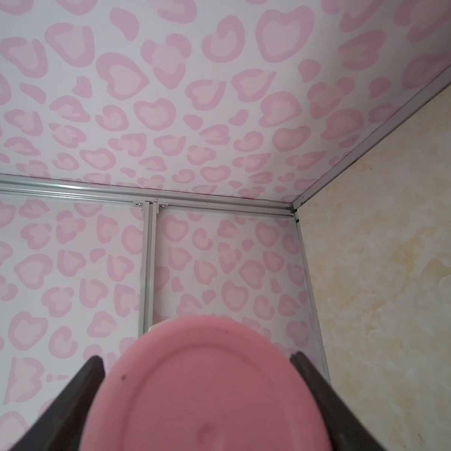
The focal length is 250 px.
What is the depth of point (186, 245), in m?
0.653
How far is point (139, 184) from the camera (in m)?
0.633
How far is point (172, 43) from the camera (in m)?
0.343
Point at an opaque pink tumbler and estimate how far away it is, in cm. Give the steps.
Pixel: (204, 389)
Edge pixels: (102, 383), (304, 383)
Apparent size = 304 − 102 = 202 px
Actual size ≈ 5.6 cm
Depth = focal length × actual size ÷ apparent size = 250 × 5.6 ÷ 202 = 6.9 cm
